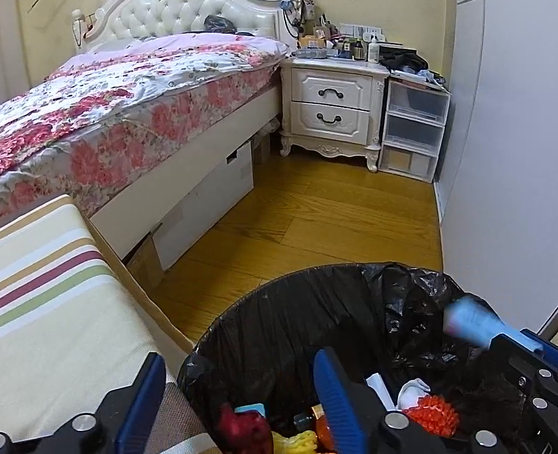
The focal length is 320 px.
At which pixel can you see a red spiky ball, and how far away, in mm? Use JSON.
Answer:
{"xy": [435, 412], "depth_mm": 206}

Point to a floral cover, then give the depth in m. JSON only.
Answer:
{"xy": [77, 125], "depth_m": 0.566}

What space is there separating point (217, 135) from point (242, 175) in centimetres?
30.2

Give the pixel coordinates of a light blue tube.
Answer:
[472, 322]

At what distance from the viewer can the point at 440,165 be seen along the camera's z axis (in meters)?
1.59

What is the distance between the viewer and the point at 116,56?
1.62 metres

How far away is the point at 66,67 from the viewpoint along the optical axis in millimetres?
1754

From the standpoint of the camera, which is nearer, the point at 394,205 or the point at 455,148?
the point at 455,148

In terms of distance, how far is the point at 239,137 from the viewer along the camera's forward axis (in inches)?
51.33

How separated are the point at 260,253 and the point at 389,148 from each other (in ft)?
3.15

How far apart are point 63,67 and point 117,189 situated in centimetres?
190.8

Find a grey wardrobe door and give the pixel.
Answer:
(540,135)

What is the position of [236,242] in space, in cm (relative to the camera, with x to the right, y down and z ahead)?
(-15.9, 5.8, 119.6)

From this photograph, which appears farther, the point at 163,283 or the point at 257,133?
the point at 257,133

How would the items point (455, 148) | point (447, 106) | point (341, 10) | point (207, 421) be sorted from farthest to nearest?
point (341, 10) → point (447, 106) → point (455, 148) → point (207, 421)

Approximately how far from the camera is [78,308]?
0.16 meters

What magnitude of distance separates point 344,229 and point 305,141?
653mm

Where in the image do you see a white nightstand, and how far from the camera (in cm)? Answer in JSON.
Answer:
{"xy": [332, 104], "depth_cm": 153.7}

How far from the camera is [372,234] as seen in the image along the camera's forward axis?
4.110 ft

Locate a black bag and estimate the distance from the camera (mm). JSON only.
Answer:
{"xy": [288, 283], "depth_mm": 287}

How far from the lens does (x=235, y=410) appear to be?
0.22 m

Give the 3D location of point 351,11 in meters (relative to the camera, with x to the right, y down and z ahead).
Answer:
(0.462, -1.289, 1.574)

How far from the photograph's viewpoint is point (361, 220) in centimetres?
132.8
